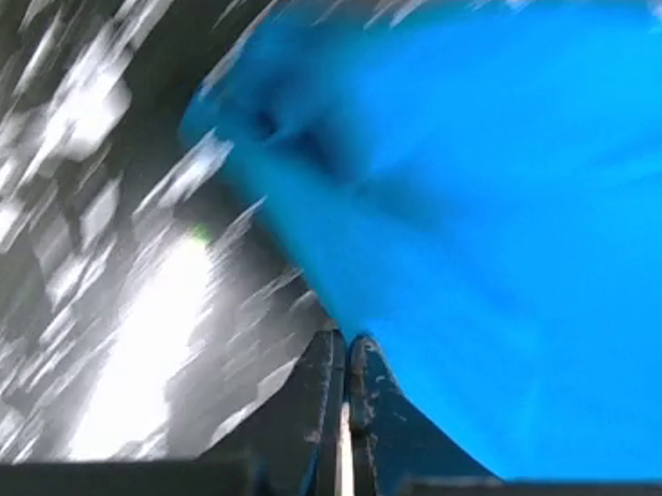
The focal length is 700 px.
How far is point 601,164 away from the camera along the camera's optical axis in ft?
1.215

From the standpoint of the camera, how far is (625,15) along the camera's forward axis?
13.94 inches

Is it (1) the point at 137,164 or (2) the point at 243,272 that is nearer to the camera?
(1) the point at 137,164

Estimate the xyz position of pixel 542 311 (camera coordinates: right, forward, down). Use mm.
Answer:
(113, 369, 34)

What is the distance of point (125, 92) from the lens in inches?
11.42

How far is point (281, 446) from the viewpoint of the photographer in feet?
0.289

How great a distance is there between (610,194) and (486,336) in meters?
0.106

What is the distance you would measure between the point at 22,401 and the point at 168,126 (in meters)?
0.132

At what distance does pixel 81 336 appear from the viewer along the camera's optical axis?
0.992 feet

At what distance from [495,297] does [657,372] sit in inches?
4.61

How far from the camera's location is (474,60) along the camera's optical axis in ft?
1.089

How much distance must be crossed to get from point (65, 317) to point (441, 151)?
183 mm

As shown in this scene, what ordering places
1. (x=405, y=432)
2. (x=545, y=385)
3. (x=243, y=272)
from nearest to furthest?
(x=405, y=432)
(x=243, y=272)
(x=545, y=385)

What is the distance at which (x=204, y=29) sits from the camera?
0.296 meters

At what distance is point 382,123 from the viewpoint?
1.053ft

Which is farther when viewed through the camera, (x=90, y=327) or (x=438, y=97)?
(x=438, y=97)

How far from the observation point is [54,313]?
29.7cm

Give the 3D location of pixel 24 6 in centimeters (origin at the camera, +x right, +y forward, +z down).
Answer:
(-11.7, 27.3, -9.2)

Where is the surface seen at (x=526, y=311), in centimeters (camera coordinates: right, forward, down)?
(10.3, 36.6, 3.4)

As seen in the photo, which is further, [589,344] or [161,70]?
[589,344]

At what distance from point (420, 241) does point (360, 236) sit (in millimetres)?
30

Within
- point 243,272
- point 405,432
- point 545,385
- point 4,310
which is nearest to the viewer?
point 405,432

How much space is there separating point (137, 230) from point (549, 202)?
20.7cm
